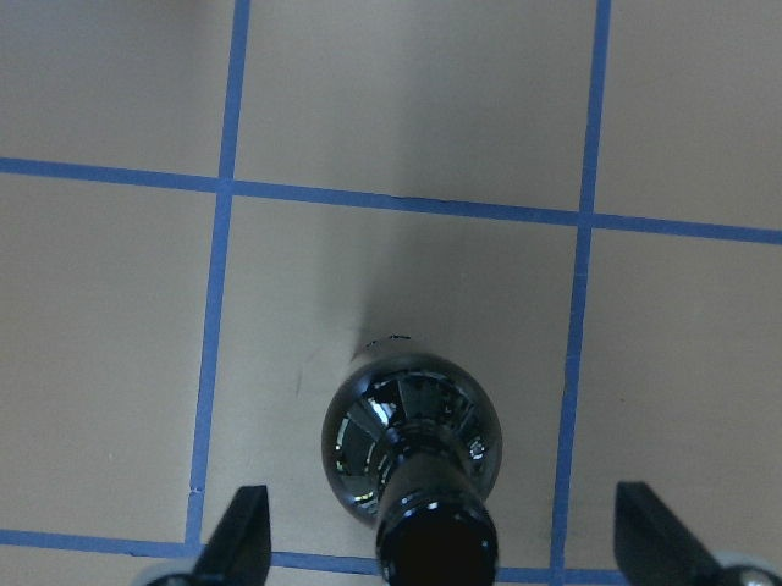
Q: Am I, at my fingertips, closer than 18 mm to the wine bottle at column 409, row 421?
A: no
